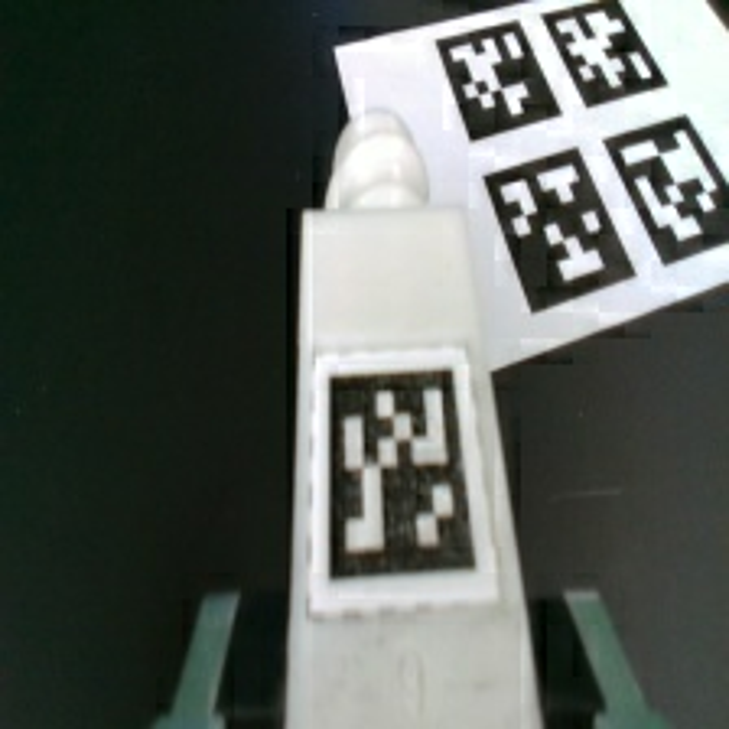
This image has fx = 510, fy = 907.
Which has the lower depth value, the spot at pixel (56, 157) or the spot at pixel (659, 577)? Going with the spot at pixel (659, 577).
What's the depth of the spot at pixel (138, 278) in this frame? Looks like 207 mm.
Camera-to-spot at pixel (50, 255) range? Depth: 211 mm.
